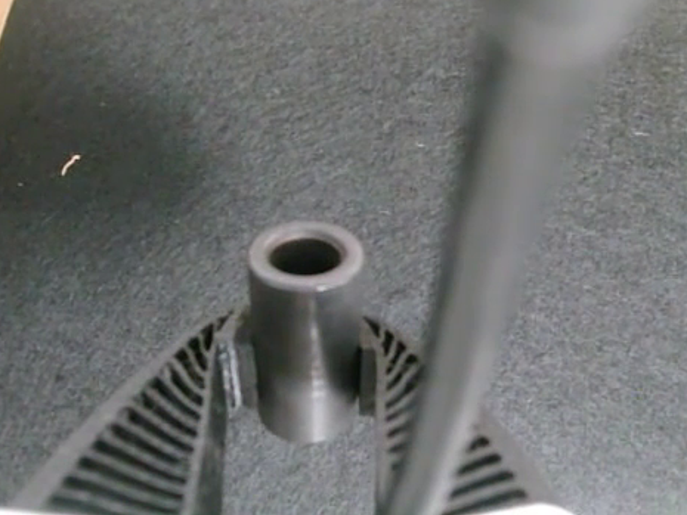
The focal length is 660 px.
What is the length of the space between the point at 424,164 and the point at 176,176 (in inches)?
2.92

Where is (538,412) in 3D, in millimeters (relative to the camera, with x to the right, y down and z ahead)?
(57, 45, 198)

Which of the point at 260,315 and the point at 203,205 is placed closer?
the point at 260,315

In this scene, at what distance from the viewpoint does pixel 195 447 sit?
0.312 feet

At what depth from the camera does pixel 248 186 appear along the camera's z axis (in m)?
0.197

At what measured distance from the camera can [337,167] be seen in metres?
0.199

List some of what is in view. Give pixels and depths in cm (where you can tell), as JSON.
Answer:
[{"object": "dark grey sleeve", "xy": [305, 323], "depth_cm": 11.1}, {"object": "dark cable", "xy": [516, 174]}]

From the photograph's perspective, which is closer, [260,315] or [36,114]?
[260,315]

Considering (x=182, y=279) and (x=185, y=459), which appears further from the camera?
(x=182, y=279)

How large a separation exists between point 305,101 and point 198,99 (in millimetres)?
32

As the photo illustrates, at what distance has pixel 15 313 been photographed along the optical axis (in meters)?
0.190

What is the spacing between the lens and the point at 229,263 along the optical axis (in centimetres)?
19.5

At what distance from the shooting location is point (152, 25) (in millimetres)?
199

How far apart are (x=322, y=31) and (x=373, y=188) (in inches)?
2.00

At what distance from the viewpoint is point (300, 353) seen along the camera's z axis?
0.378 ft

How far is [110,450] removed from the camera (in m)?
0.091

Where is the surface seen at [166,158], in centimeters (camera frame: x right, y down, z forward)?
(-5.2, -2.9, 19.6)

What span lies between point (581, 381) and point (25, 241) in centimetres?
16.7
